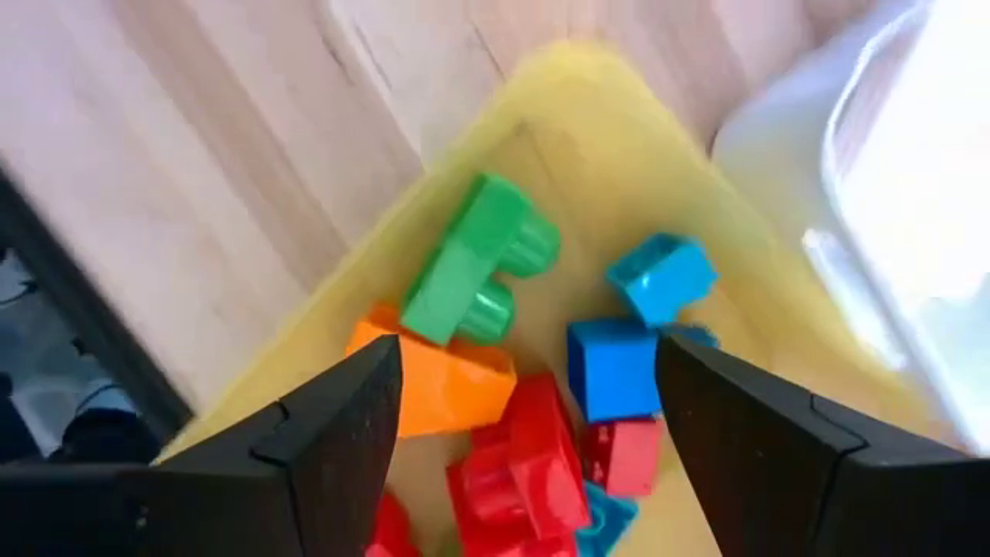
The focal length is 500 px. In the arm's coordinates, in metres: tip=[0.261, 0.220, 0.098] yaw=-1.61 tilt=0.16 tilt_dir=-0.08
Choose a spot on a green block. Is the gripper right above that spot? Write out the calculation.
Green block: at (481, 265)
Where the gripper would land: (519, 279)
Error right in the image ~ -0.014 m
Error up in the image ~ 0.007 m
Image right, in the arm's axes = (cos(yaw), sin(yaw)) = (cos(-1.61), sin(-1.61)) = (-0.039, -0.999)
Image up, in the arm's axes = (-sin(yaw), cos(yaw)) = (0.999, -0.039)
Move = error right * image right + error up * image up = -0.014 * (-0.039, -0.999) + 0.007 * (0.999, -0.039) = (0.008, 0.014) m
Goal = tip + move = (0.261, 0.220) + (0.008, 0.014) = (0.269, 0.234) m
Length of the move = sqrt(0.008**2 + 0.014**2) = 0.016 m
Lined up (within 0.02 m)? 0.016 < 0.02, so yes
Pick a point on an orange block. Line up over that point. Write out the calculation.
Orange block: at (441, 379)
Where the gripper would land: (519, 279)
Error right in the image ~ -0.030 m
Error up in the image ~ -0.035 m
Image right, in the arm's axes = (cos(yaw), sin(yaw)) = (cos(-1.61), sin(-1.61)) = (-0.039, -0.999)
Image up, in the arm's axes = (-sin(yaw), cos(yaw)) = (0.999, -0.039)
Move = error right * image right + error up * image up = -0.030 * (-0.039, -0.999) + (-0.035) * (0.999, -0.039) = (-0.034, 0.031) m
Goal = tip + move = (0.261, 0.220) + (-0.034, 0.031) = (0.227, 0.251) m
Length of the move = sqrt((-0.034)**2 + 0.031**2) = 0.046 m
Lined up before moving (within 0.02 m)? 0.046 >= 0.02, so no
